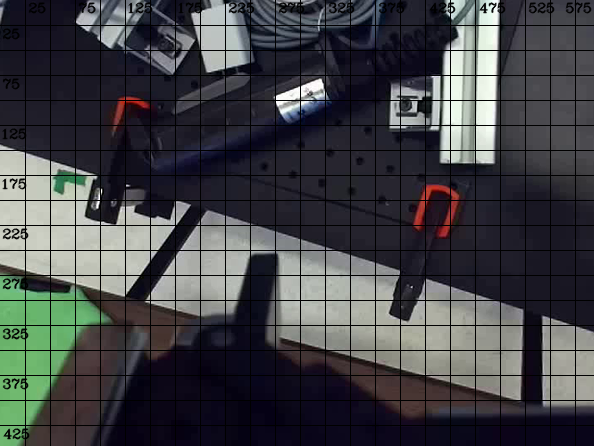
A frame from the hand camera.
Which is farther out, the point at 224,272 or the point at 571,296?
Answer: The point at 224,272
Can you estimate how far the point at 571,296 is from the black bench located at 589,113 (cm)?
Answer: About 13.3 centimetres
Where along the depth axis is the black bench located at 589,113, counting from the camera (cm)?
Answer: About 42.2 centimetres
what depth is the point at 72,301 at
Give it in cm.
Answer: About 61.8 centimetres
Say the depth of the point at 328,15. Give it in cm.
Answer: About 45.5 centimetres
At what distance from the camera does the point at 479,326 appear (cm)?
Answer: About 109.6 centimetres
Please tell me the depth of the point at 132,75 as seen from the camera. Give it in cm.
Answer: About 53.6 centimetres
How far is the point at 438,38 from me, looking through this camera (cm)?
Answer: About 41.5 centimetres
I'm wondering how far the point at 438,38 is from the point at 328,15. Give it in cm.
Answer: About 8.9 centimetres
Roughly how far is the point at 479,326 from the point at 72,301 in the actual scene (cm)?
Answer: About 73.5 centimetres
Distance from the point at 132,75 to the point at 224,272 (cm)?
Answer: About 75.5 centimetres
